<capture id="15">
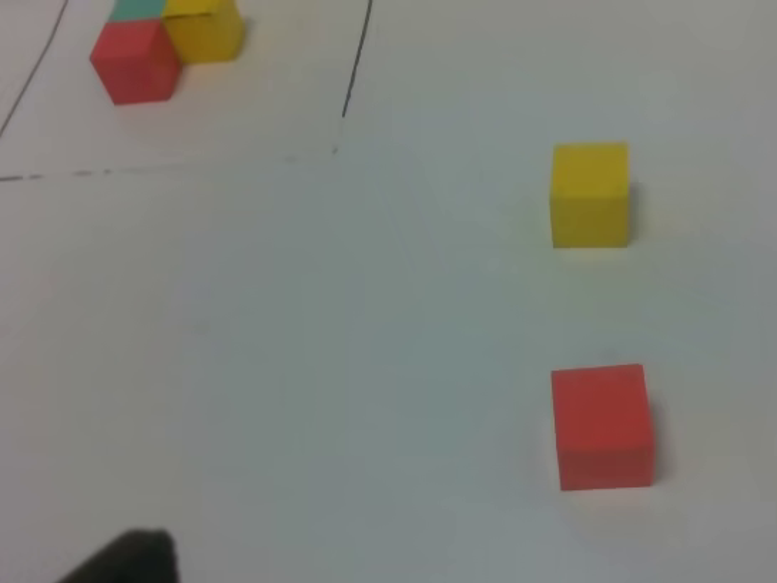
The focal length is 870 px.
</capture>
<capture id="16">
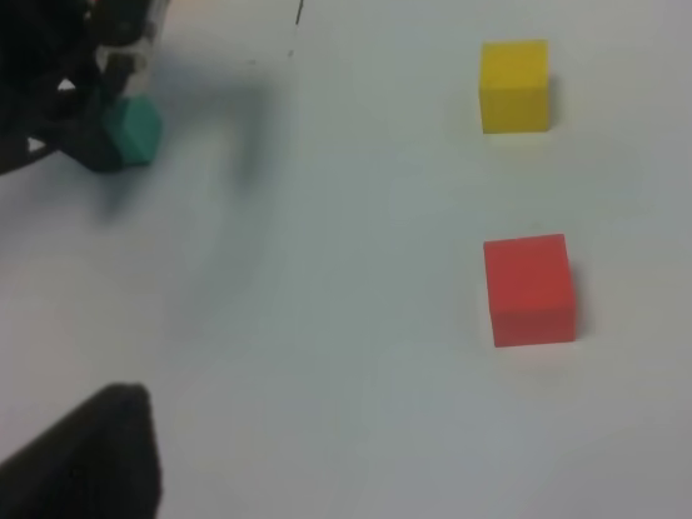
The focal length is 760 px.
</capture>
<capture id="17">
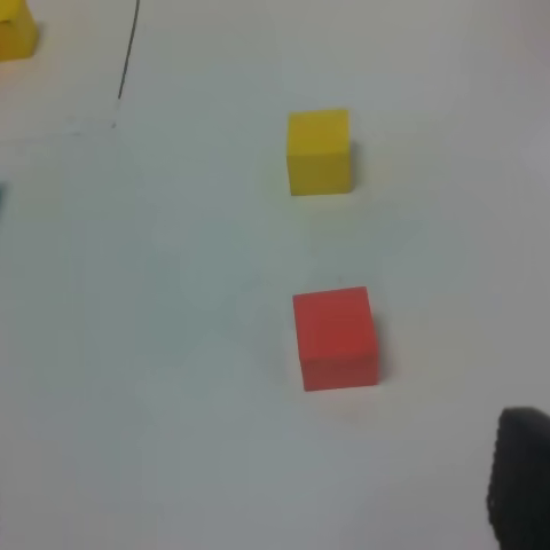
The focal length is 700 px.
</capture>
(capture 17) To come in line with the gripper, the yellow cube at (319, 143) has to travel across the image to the left.
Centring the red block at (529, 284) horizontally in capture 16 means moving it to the left.
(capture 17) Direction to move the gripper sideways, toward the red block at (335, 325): right.
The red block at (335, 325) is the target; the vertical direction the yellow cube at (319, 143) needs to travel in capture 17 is down.
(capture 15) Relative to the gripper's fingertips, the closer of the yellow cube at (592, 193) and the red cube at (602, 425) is the red cube.
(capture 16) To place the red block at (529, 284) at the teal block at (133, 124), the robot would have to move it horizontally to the left in the image.
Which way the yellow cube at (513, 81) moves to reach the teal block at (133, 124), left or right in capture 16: left.
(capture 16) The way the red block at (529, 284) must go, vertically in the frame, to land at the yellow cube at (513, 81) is up.
